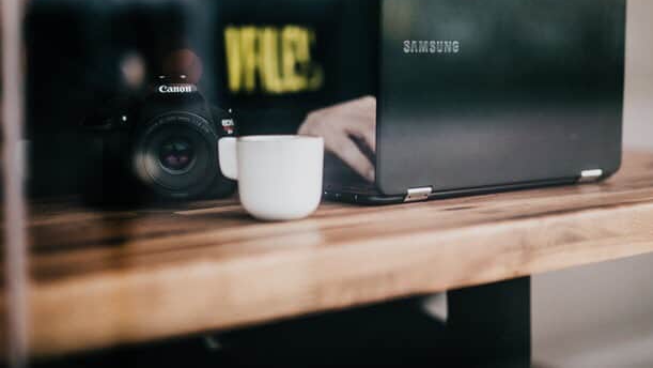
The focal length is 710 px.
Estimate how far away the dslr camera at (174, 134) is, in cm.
67.2
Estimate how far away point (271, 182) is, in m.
0.568
